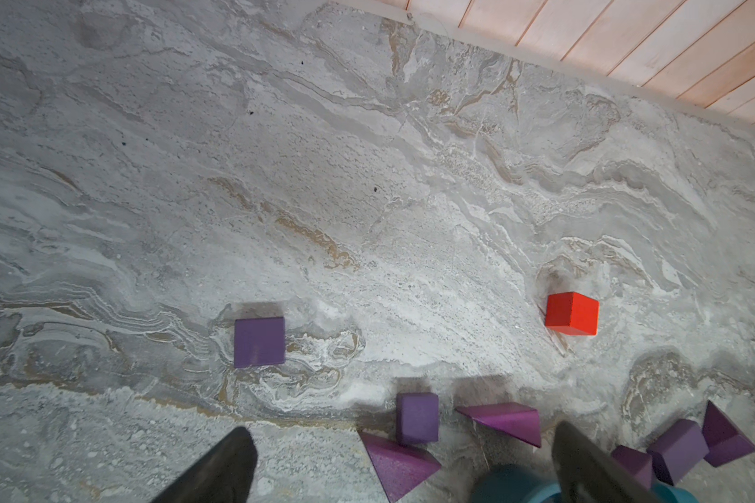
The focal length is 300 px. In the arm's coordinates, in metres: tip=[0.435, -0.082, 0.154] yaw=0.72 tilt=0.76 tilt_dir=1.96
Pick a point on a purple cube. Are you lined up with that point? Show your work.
Purple cube: at (417, 418)
Spot straight below the gripper: (348, 384)
Gap right in the picture ≈ 0.049 m
Gap up in the picture ≈ -0.022 m
Picture right, in the arm's axes = (cos(yaw), sin(yaw)) = (cos(0.72), sin(0.72)) = (0.752, 0.659)
Picture up, in the arm's axes = (-sin(yaw), cos(yaw)) = (-0.659, 0.752)
Move = gap right × picture right + gap up × picture up = 0.049 × (0.752, 0.659) + (-0.022) × (-0.659, 0.752) = (0.051, 0.016) m
Target = tip + move = (0.435, -0.082) + (0.051, 0.016) = (0.486, -0.066) m
Length of the move = √(0.051² + 0.016²) = 0.053 m
Lined up (within 0.02 m)? 0.053 ≥ 0.02, so no
